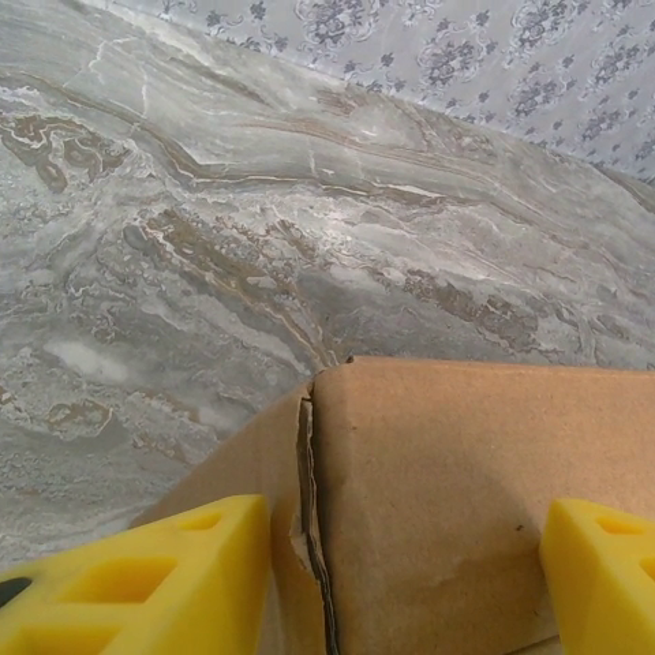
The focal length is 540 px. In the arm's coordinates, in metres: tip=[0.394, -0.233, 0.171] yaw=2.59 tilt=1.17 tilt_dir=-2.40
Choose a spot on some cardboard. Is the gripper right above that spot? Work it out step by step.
Cardboard: pixel (410, 476)
Spot straight below the gripper: (409, 529)
Gap right in the image ≈ -0.002 m
Gap up in the image ≈ 0.008 m
Image right, in the arm's axes = (cos(yaw), sin(yaw)) = (cos(2.59), sin(2.59)) = (-0.852, 0.524)
Image up, in the arm's axes = (-sin(yaw), cos(yaw)) = (-0.524, -0.852)
Move = gap right × image right + gap up × image up = -0.002 × (-0.852, 0.524) + 0.008 × (-0.524, -0.852) = (-0.002, -0.008) m
New position = tip + move = (0.394, -0.233) + (-0.002, -0.008) = (0.392, -0.241) m
Length of the move = √((-0.002)² + (-0.008)²) = 0.008 m
Lined up (within 0.02 m)? 0.008 < 0.02, so yes
